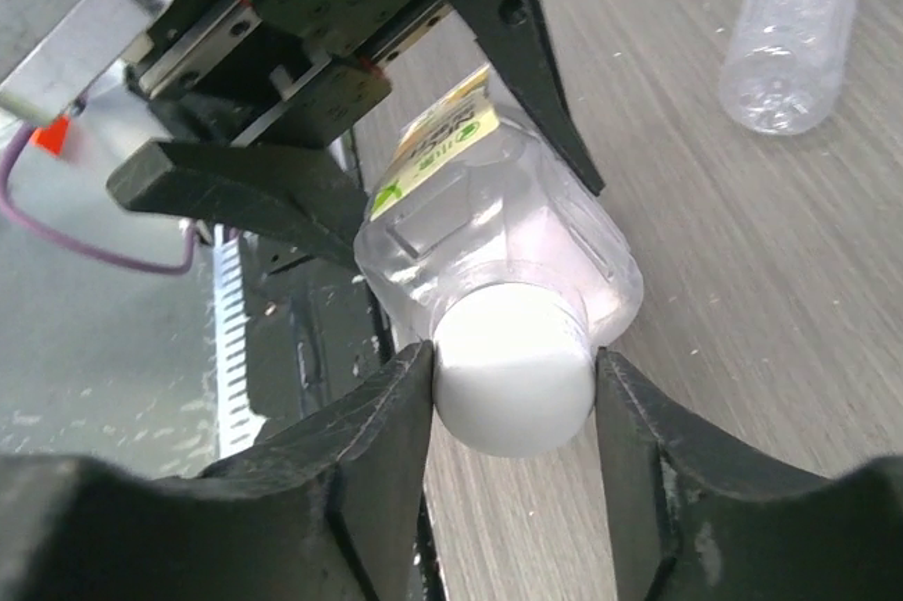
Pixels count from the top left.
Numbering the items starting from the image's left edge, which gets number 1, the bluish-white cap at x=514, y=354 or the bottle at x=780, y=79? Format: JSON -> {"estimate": "the bluish-white cap"}
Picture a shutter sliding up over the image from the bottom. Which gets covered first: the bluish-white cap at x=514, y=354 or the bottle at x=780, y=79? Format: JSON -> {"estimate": "the bluish-white cap"}
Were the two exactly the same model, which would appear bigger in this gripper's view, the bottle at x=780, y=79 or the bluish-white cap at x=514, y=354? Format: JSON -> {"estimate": "the bluish-white cap"}
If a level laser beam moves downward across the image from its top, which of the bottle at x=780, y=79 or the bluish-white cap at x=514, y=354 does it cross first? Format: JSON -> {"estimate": "the bottle"}
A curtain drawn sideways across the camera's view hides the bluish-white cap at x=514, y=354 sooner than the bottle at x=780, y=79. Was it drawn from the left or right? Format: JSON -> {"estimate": "left"}
